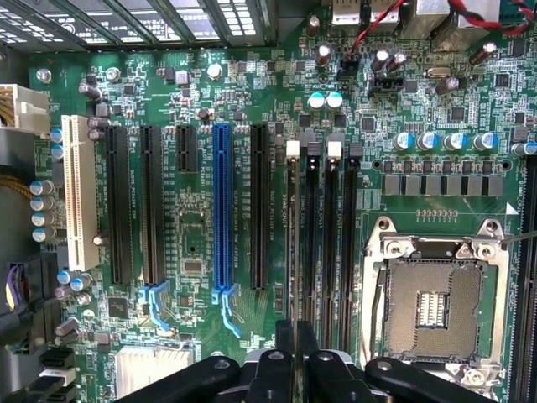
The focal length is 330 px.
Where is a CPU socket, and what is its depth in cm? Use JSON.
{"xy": [432, 293], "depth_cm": 18.2}
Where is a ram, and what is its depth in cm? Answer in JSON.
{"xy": [293, 244], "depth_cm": 18.5}
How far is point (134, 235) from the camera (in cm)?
19.4
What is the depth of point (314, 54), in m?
0.177
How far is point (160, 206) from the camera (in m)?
0.190
